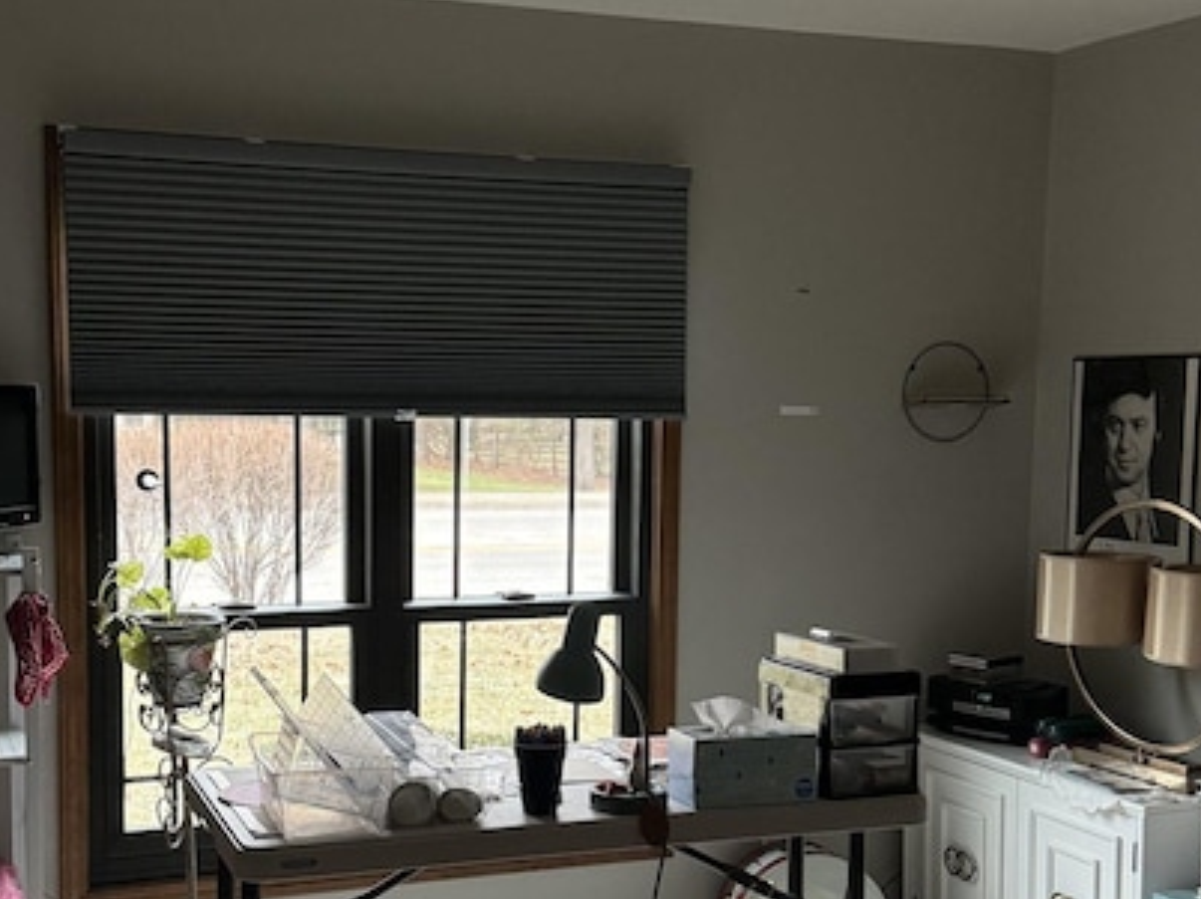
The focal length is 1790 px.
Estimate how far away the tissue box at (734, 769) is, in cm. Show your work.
Opposite edges: (667, 770), (819, 769)
True size ≈ 29.4 cm
Size in pixels = √((819 - 667)² + (770 - 769)²) = 152 px
Distance = focal length × true size / size in pixels = 1790 × 29.4 / 152 = 346.2 cm
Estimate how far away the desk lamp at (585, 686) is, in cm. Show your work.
Opposite edges: (567, 618), (660, 811)
True size ≈ 39.4 cm
Size in pixels = √((660 - 567)² + (811 - 618)²) = 214 px
Distance = focal length × true size / size in pixels = 1790 × 39.4 / 214 = 329.6 cm
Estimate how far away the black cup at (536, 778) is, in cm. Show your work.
Opposite edges: (540, 723), (540, 821)
True size ≈ 18.4 cm
Size in pixels = 821 - 723 = 98 px
Distance = focal length × true size / size in pixels = 1790 × 18.4 / 98 = 336.1 cm
